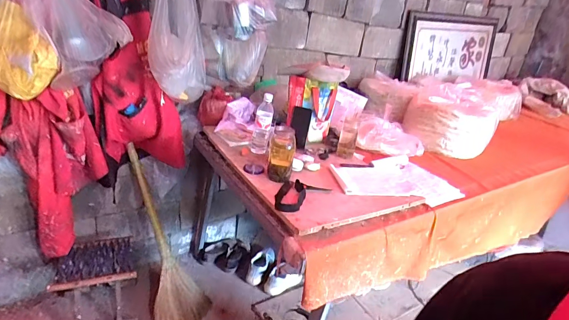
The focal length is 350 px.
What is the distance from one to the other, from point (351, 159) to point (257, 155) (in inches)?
15.39

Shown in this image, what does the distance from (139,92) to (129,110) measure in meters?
0.076

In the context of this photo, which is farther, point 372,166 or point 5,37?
point 372,166

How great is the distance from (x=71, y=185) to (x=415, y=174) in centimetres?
139.9

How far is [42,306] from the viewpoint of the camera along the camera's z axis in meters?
1.557

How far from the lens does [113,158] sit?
4.765ft

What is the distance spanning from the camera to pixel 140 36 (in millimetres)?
1249

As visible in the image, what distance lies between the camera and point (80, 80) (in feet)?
3.951

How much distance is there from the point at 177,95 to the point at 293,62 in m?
0.739

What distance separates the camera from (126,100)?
1.273 metres

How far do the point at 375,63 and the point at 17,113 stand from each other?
2064mm

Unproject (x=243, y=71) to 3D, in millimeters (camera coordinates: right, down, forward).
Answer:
(-160, -345, 1344)

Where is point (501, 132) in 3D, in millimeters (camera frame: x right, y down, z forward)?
(1552, -200, 2507)

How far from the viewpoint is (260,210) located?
3.561 ft

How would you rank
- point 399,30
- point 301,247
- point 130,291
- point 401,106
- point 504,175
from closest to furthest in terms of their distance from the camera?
1. point 301,247
2. point 504,175
3. point 130,291
4. point 401,106
5. point 399,30

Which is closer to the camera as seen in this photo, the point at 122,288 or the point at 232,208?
the point at 122,288

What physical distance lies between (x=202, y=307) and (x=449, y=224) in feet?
4.018

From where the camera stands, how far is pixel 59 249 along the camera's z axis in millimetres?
1445

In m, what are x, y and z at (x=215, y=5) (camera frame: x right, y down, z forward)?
(-0.241, -0.538, 1.203)

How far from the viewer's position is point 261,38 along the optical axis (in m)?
1.323

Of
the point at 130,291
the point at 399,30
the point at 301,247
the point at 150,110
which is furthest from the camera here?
the point at 399,30

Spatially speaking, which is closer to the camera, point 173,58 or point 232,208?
point 173,58

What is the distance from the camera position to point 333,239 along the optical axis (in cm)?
100.9
